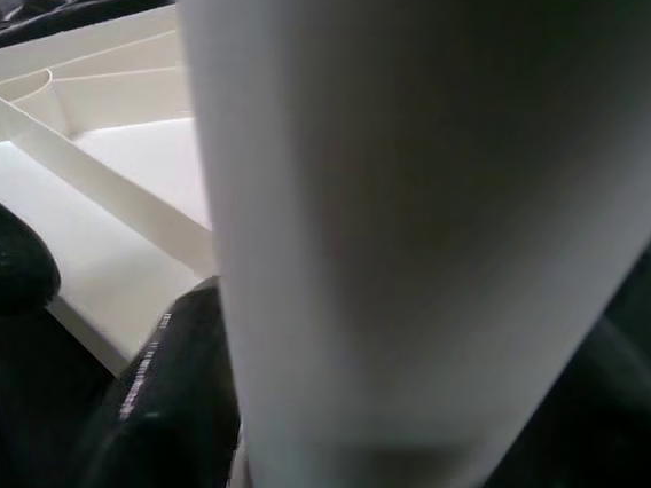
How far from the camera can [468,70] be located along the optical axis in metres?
0.041

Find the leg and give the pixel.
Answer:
(414, 217)

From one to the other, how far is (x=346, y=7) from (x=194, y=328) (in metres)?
0.047

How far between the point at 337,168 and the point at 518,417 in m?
0.040

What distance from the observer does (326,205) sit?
4.9 centimetres

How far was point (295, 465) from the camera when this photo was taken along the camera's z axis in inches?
2.40

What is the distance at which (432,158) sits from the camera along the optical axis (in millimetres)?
45

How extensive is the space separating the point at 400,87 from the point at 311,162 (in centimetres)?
1.1

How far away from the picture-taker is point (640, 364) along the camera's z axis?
0.061 meters

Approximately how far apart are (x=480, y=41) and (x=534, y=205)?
0.018 m

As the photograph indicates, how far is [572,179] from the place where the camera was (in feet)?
0.160

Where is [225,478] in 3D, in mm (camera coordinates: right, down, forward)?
(-14, 33, 66)

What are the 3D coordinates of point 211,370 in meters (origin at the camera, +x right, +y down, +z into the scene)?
(-0.015, 0.017, 0.062)

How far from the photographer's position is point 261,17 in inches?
1.66

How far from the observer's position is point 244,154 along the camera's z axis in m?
0.051
